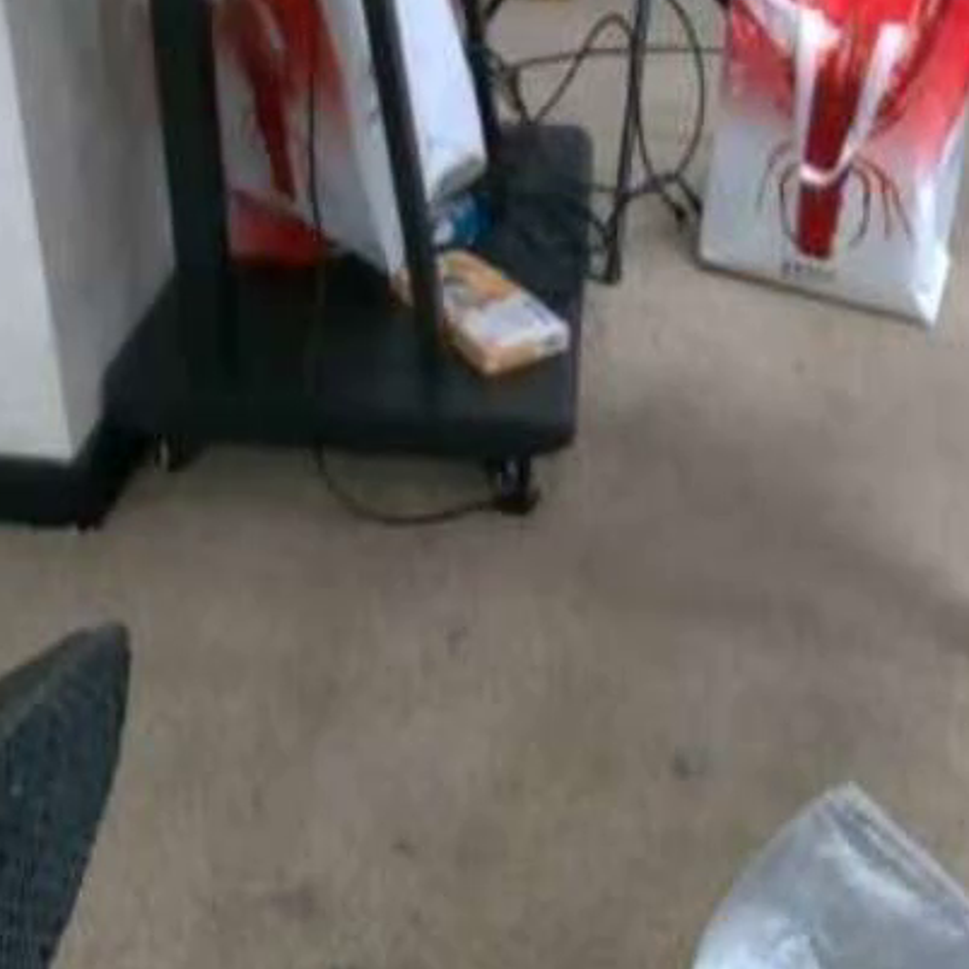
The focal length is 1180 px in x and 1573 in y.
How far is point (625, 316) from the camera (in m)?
1.348
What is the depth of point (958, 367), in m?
1.296
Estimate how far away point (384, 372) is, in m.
1.064
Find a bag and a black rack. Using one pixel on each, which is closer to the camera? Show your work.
Bag: pixel (859, 32), depth: about 127.1 cm
Black rack: pixel (249, 357), depth: about 107.5 cm
Compare the depths: 107.5 < 127.1
Closer to the camera: black rack
